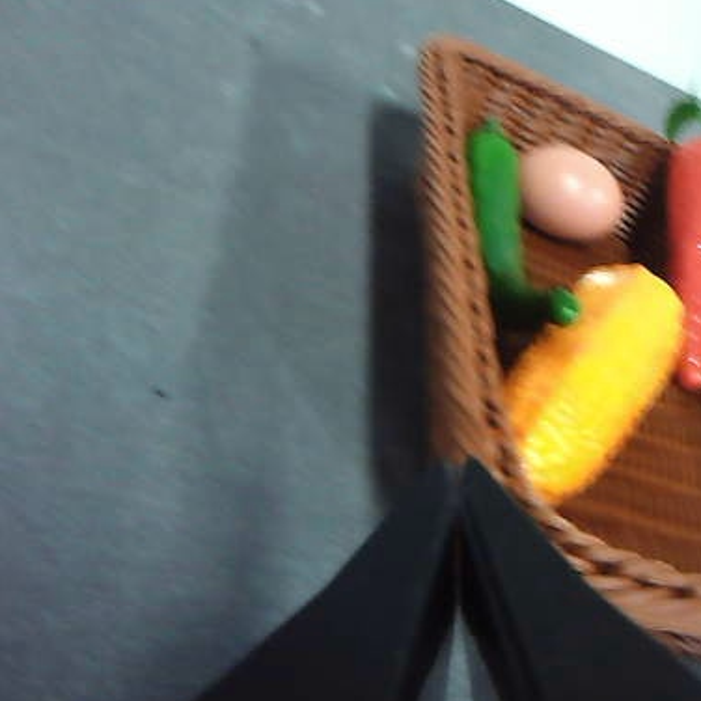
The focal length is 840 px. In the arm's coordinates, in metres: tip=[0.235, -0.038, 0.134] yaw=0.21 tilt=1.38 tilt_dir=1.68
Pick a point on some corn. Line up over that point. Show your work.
Corn: at (590, 375)
Where the gripper would land: below the image
Gap right in the image ≈ 0.073 m
Gap up in the image ≈ 0.123 m
Image right, in the arm's axes = (cos(yaw), sin(yaw)) = (cos(0.21), sin(0.21)) = (0.978, 0.208)
Image up, in the arm's axes = (-sin(yaw), cos(yaw)) = (-0.208, 0.978)
Move = gap right * image right + gap up * image up = 0.073 * (0.978, 0.208) + 0.123 * (-0.208, 0.978) = (0.046, 0.135) m
Goal = tip + move = (0.235, -0.038) + (0.046, 0.135) = (0.281, 0.097) m
Distance to move = sqrt(0.046^2 + 0.135^2) = 0.143 m
Lined up to begin with (within 0.02 m)? 0.143 >= 0.02, so no
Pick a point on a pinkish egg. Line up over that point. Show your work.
Pinkish egg: at (569, 192)
Where the gripper would land: below the image
Gap right in the image ≈ 0.087 m
Gap up in the image ≈ 0.271 m
Image right, in the arm's axes = (cos(yaw), sin(yaw)) = (cos(0.21), sin(0.21)) = (0.978, 0.208)
Image up, in the arm's axes = (-sin(yaw), cos(yaw)) = (-0.208, 0.978)
Move = gap right * image right + gap up * image up = 0.087 * (0.978, 0.208) + 0.271 * (-0.208, 0.978) = (0.029, 0.283) m
Goal = tip + move = (0.235, -0.038) + (0.029, 0.283) = (0.264, 0.245) m
Distance to move = sqrt(0.029^2 + 0.283^2) = 0.284 m
Lined up to begin with (within 0.02 m)? 0.284 >= 0.02, so no
